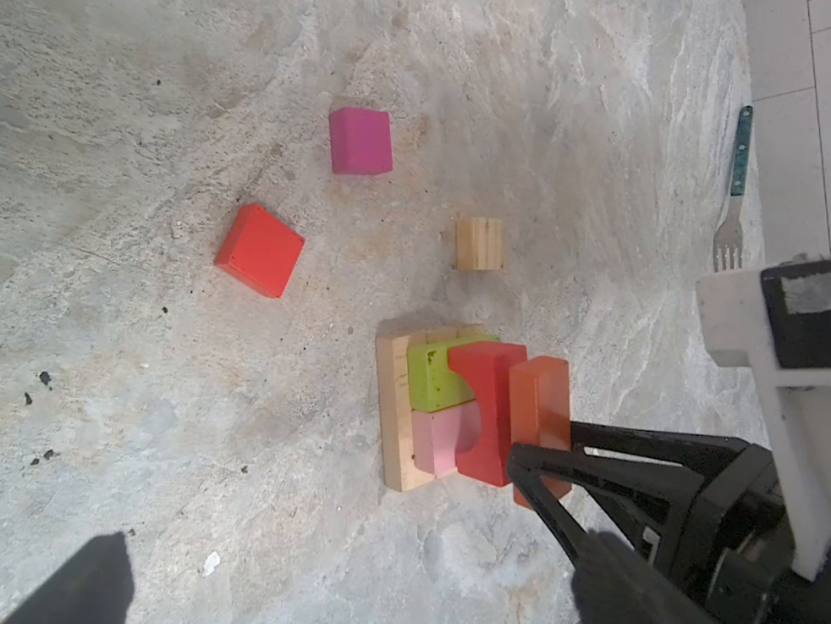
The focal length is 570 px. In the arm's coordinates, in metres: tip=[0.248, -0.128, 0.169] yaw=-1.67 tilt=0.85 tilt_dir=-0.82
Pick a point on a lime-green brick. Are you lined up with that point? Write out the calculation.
Lime-green brick: at (427, 378)
Going straight down, the gripper lands at: (94, 426)
Offset right in the picture: about 0.153 m
Offset up in the picture: about 0.010 m
Picture right, in the arm's axes = (cos(yaw), sin(yaw)) = (cos(-1.67), sin(-1.67)) = (-0.099, -0.995)
Picture up, in the arm's axes = (-sin(yaw), cos(yaw)) = (0.995, -0.099)
Move = offset right * picture right + offset up * picture up = 0.153 * (-0.099, -0.995) + 0.010 * (0.995, -0.099) = (-0.005, -0.153) m
Goal = tip + move = (0.248, -0.128) + (-0.005, -0.153) = (0.243, -0.281) m
Distance to move = sqrt((-0.005)^2 + (-0.153)^2) = 0.153 m
Lined up (within 0.02 m)? 0.153 >= 0.02, so no
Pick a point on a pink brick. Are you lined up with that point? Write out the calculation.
Pink brick: at (436, 439)
Going straight down, the gripper lands at: (94, 426)
Offset right in the picture: about 0.158 m
Offset up in the picture: about -0.018 m
Picture right, in the arm's axes = (cos(yaw), sin(yaw)) = (cos(-1.67), sin(-1.67)) = (-0.099, -0.995)
Picture up, in the arm's axes = (-sin(yaw), cos(yaw)) = (0.995, -0.099)
Move = offset right * picture right + offset up * picture up = 0.158 * (-0.099, -0.995) + (-0.018) * (0.995, -0.099) = (-0.034, -0.155) m
Goal = tip + move = (0.248, -0.128) + (-0.034, -0.155) = (0.214, -0.283) m
Distance to move = sqrt((-0.034)^2 + (-0.155)^2) = 0.159 m
Lined up (within 0.02 m)? 0.159 >= 0.02, so no
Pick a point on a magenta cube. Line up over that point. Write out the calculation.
Magenta cube: at (360, 141)
Going straight down, the gripper lands at: (94, 426)
Offset right in the picture: about 0.115 m
Offset up in the picture: about 0.123 m
Picture right, in the arm's axes = (cos(yaw), sin(yaw)) = (cos(-1.67), sin(-1.67)) = (-0.099, -0.995)
Picture up, in the arm's axes = (-sin(yaw), cos(yaw)) = (0.995, -0.099)
Move = offset right * picture right + offset up * picture up = 0.115 * (-0.099, -0.995) + 0.123 * (0.995, -0.099) = (0.111, -0.127) m
Goal = tip + move = (0.248, -0.128) + (0.111, -0.127) = (0.359, -0.255) m
Distance to move = sqrt(0.111^2 + (-0.127)^2) = 0.169 m
Lined up before the move (within 0.02 m)? 0.169 >= 0.02, so no
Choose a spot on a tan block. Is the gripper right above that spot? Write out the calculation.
Tan block: at (478, 243)
Going straight down, the gripper lands at: (94, 426)
Offset right in the picture: about 0.208 m
Offset up in the picture: about 0.081 m
Picture right, in the arm's axes = (cos(yaw), sin(yaw)) = (cos(-1.67), sin(-1.67)) = (-0.099, -0.995)
Picture up, in the arm's axes = (-sin(yaw), cos(yaw)) = (0.995, -0.099)
Move = offset right * picture right + offset up * picture up = 0.208 * (-0.099, -0.995) + 0.081 * (0.995, -0.099) = (0.060, -0.215) m
Goal = tip + move = (0.248, -0.128) + (0.060, -0.215) = (0.308, -0.343) m
Distance to move = sqrt(0.060^2 + (-0.215)^2) = 0.223 m
Lined up (within 0.02 m)? 0.223 >= 0.02, so no
